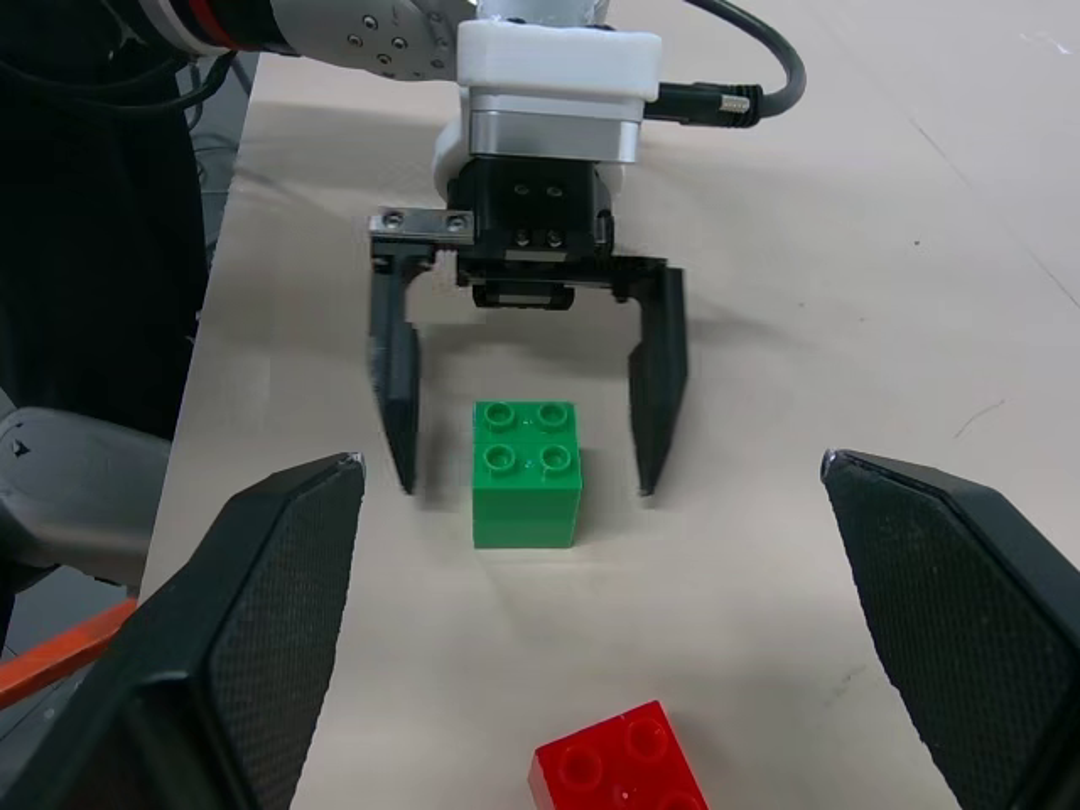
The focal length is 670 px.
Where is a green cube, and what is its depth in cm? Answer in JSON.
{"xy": [527, 471], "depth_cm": 18.6}
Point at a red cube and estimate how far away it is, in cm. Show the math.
Position in the image: (625, 770)
Endpoints: (534, 755), (684, 755)
Apparent size = 684 - 534 = 150 px
Real size: about 3.2 cm
Depth = focal length * real size / apparent size = 670 * 3.2 / 150 = 14.3 cm
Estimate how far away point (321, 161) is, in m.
0.326
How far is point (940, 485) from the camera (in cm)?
7.7
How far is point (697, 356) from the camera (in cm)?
25.8
